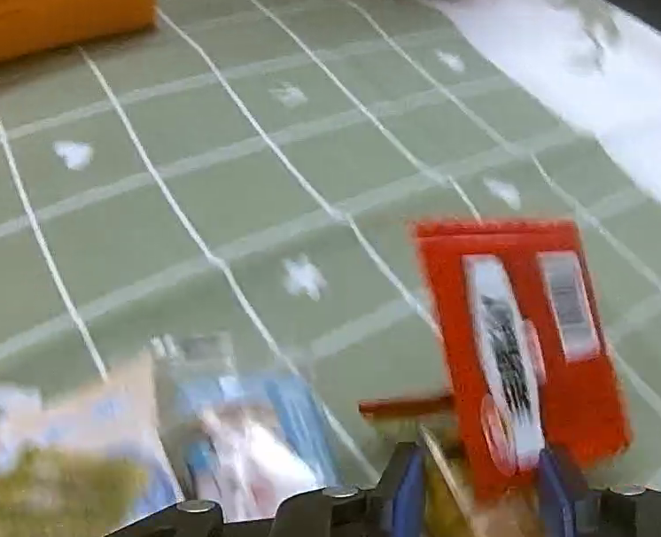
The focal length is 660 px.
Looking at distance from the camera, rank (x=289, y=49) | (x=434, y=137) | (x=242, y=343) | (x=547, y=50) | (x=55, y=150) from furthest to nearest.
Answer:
1. (x=547, y=50)
2. (x=289, y=49)
3. (x=434, y=137)
4. (x=55, y=150)
5. (x=242, y=343)

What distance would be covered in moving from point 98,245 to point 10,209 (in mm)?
41

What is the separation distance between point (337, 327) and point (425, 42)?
20.4cm

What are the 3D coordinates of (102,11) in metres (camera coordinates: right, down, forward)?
(-0.113, -0.120, 0.286)

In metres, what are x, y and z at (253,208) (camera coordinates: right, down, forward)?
(-0.028, -0.022, 0.241)

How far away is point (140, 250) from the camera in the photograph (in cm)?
22.0

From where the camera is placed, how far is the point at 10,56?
0.889 ft

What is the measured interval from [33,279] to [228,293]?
0.220 ft

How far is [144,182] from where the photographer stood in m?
0.24

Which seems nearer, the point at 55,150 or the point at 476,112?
the point at 55,150

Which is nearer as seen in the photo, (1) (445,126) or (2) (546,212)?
(2) (546,212)

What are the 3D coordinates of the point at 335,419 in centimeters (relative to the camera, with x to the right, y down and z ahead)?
(0.1, 4.3, 18.9)

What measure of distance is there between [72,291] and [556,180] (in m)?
0.21

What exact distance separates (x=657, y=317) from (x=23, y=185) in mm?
250

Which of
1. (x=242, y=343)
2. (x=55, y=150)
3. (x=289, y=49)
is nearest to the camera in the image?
(x=242, y=343)

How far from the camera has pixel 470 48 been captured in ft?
1.16

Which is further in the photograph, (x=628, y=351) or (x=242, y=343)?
(x=628, y=351)

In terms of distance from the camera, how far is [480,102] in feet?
1.04

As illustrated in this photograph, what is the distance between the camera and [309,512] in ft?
0.31

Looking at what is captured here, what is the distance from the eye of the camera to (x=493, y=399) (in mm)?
140

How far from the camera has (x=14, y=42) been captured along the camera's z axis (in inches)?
10.54

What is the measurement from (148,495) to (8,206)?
14.4 cm

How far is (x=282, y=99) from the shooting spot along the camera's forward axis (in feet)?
0.95
